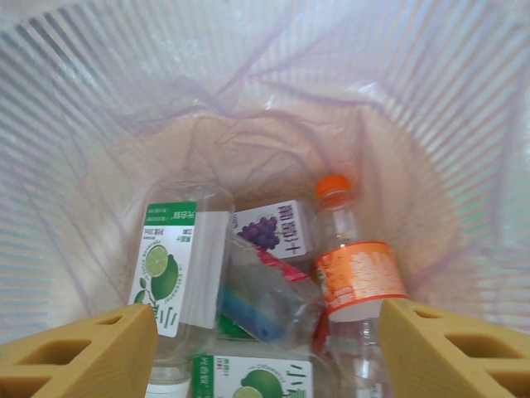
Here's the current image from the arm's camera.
**To move the lime-labelled bottle at (166, 278) farther from the frame's centre, would a right or left pan of the camera help?**
right

**Copying the photo's arrangement of the orange-labelled bottle at (360, 278) and the lime-labelled bottle at (166, 278) onto a shelf, which side would the orange-labelled bottle at (360, 278) occupy, left or right?**
right

**If I tell the robot to shift its gripper leftward in the camera frame, will that help it reach the orange-labelled bottle at (360, 278)?**
no

